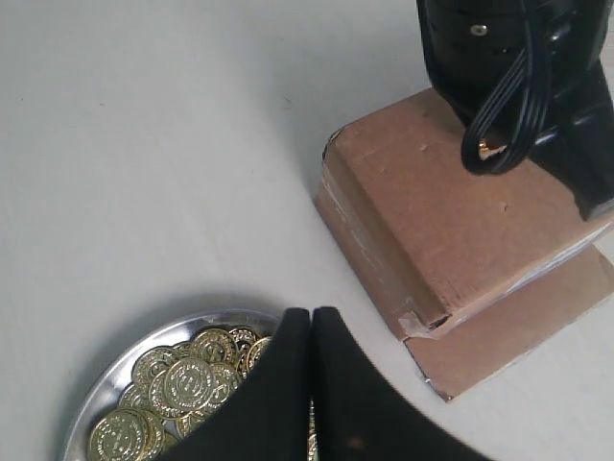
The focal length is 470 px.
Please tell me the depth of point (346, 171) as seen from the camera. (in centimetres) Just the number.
30.3
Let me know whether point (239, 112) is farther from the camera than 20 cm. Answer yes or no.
yes
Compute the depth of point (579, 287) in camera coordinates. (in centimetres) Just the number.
39.2
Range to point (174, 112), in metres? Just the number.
0.422
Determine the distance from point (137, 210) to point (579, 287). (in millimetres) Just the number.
366
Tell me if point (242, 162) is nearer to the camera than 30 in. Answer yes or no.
yes
